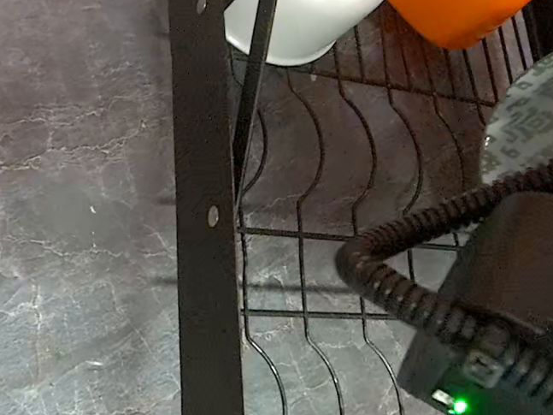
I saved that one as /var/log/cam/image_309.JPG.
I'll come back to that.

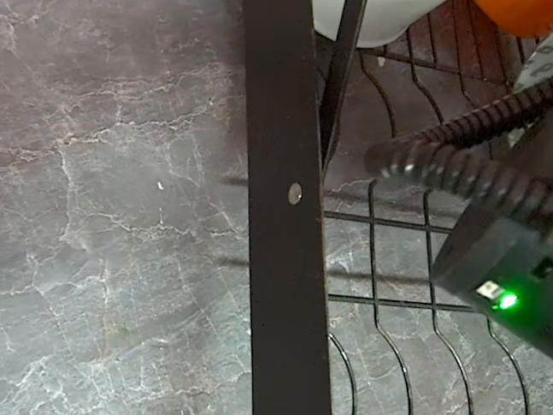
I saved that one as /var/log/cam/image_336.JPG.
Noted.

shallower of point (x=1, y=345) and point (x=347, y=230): Point (x=1, y=345).
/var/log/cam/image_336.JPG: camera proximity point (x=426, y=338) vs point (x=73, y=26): Point (x=73, y=26).
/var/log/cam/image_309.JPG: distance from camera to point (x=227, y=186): 23.5 centimetres.
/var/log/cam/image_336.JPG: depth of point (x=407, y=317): 34.5 centimetres.
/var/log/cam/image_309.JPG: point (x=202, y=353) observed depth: 23.7 centimetres.
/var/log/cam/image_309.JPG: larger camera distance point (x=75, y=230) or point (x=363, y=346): Point (x=363, y=346).
